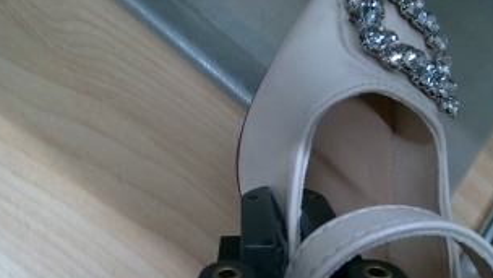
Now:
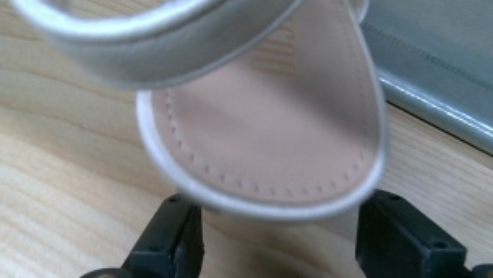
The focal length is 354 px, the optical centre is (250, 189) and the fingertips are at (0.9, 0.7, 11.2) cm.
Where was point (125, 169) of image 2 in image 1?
[151, 219]
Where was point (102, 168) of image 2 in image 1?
[133, 214]
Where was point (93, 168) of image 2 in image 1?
[126, 213]
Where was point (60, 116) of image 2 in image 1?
[104, 166]
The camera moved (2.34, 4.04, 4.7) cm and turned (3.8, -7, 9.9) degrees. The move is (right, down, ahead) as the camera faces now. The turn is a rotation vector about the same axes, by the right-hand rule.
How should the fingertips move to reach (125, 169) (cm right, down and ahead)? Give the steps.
Match in image 1: (151, 219)
Lens distortion: small
Without the rotation = (151, 219) rotated by (-3.8, 7, -9.9) degrees = (204, 254)
Parallax in y = 254 - 169 = 85 px
Pixels from centre = 254 - 189 = 65 px
Depth = (focal length · move down - pixels from centre · move ahead) / parallax = (354 · 4.04 - 65 · 4.7) / 85 = (1430.16 - 305.5) / 85 = 1124.66 / 85 = 13.2 cm
Right of the camera = (x - centre x) · depth / focal length = (125 - 250) · 13.2 / 354 = -4.7 cm
Down from the camera = (y - centre y) · depth / focal length = (169 - 189) · 13.2 / 354 = -0.7 cm
Offset = (right, down, depth) - fingertips = (-4.7, -0.7, 13.2) - (0.9, 0.7, 11.2) = (-5.6, -1.4, 2.0) cm
Would the fingertips close on that exact spot? no
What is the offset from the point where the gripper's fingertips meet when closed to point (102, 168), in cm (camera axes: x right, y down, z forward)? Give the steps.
Match in image 1: (133, 214)
Lens distortion: small
Without the rotation = (133, 214) rotated by (-3.8, 7, -9.9) degrees = (186, 252)
Parallax in x = 186 - 102 = 84 px
Pixels from centre = 186 - 250 = -64 px
Depth = (focal length · move right - pixels from centre · move ahead) / parallax = (354 · 2.34 - (-64) · 4.7) / 84 = (828.36 - (-300.8)) / 84 = 1129.16 / 84 = 13.4 cm
Right of the camera = (x - centre x) · depth / focal length = (102 - 250) · 13.4 / 354 = -5.6 cm
Down from the camera = (y - centre y) · depth / focal length = (168 - 189) · 13.4 / 354 = -0.8 cm
Offset = (right, down, depth) - fingertips = (-5.6, -0.8, 13.4) - (0.9, 0.7, 11.2) = (-6.5, -1.5, 2.2) cm
Would the fingertips close on that exact spot? no
